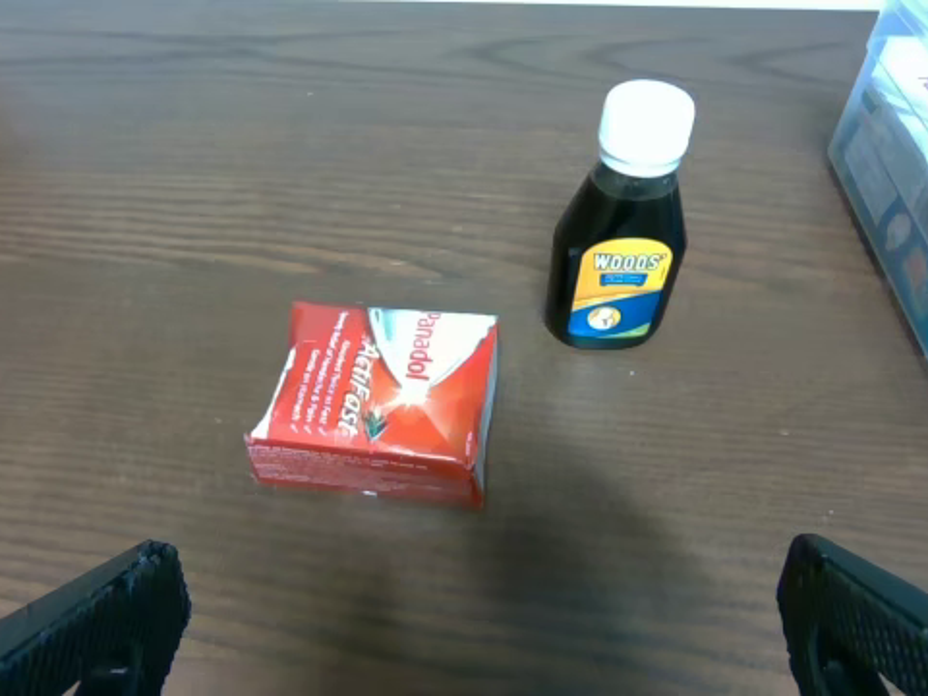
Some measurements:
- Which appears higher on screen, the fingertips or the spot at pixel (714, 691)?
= the fingertips
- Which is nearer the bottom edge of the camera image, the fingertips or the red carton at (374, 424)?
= the fingertips
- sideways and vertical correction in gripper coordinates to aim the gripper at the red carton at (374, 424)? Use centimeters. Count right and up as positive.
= (-3.2, -4.8)
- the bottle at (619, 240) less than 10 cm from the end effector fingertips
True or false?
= false
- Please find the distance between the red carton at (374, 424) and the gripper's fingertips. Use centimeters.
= 12.8
